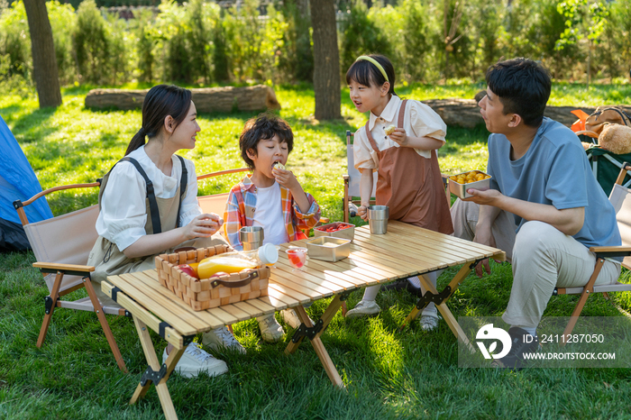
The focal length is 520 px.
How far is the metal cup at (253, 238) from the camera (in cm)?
265.4
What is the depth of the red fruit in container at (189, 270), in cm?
212.2
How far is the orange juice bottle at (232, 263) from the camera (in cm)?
218.6
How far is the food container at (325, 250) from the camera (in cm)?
256.8
